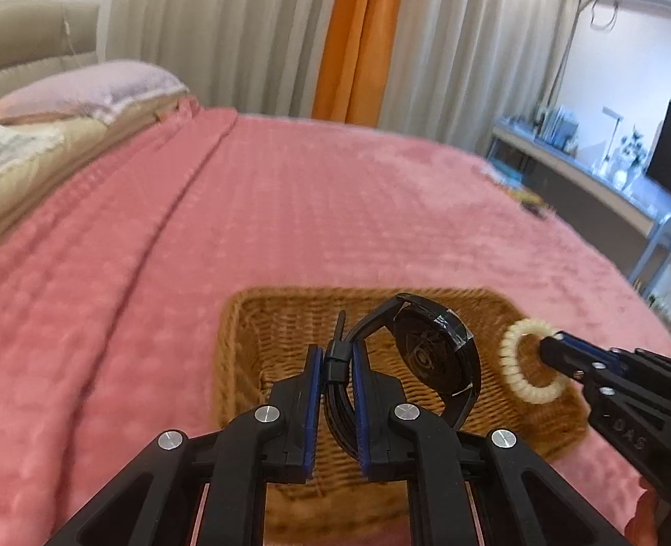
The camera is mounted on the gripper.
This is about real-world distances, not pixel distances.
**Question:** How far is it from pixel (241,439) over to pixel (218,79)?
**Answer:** Around 6.3 ft

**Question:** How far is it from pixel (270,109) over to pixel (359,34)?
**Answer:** Around 2.3 ft

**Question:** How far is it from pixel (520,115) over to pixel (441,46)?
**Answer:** Around 2.5 ft

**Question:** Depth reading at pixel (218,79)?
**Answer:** Around 4.8 ft

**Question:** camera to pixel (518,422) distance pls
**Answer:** Around 0.8 ft

